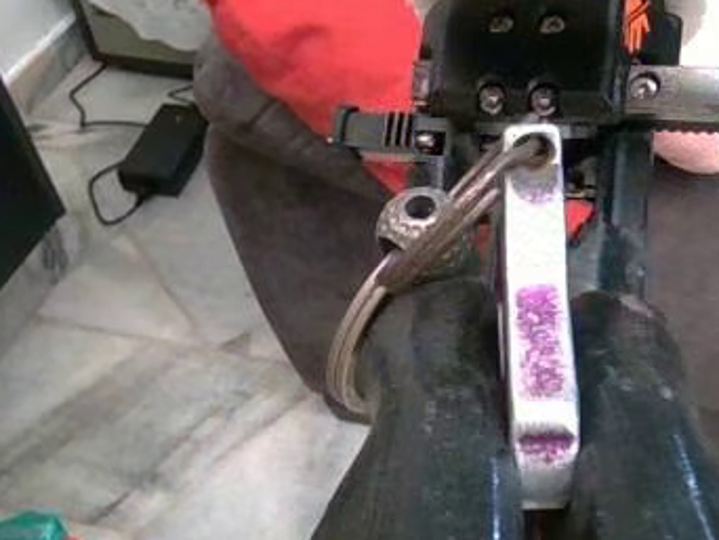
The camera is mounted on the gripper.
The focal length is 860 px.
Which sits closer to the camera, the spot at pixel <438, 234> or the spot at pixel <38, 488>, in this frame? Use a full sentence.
Between the spot at pixel <438, 234> and the spot at pixel <38, 488>, the one that comes first in depth is the spot at pixel <438, 234>.

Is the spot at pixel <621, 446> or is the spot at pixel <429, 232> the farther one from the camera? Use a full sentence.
Between the spot at pixel <621, 446> and the spot at pixel <429, 232>, the more distant from the lens is the spot at pixel <429, 232>.

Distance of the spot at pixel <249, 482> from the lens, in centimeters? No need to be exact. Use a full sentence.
From the lens, the spot at pixel <249, 482> is about 107 cm away.

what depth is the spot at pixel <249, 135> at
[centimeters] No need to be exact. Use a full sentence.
The z-distance from the camera to the spot at pixel <249, 135> is 75 cm.

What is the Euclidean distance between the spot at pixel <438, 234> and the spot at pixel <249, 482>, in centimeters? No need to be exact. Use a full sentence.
The spot at pixel <438, 234> and the spot at pixel <249, 482> are 102 cm apart.

